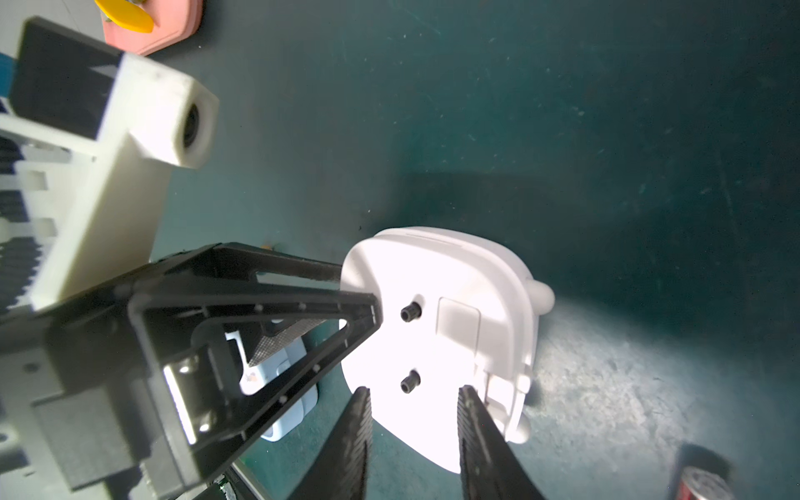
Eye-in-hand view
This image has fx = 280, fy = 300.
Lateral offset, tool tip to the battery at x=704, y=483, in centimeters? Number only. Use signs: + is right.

10.4

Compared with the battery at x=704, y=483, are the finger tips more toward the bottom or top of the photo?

top

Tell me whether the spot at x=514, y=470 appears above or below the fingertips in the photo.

below

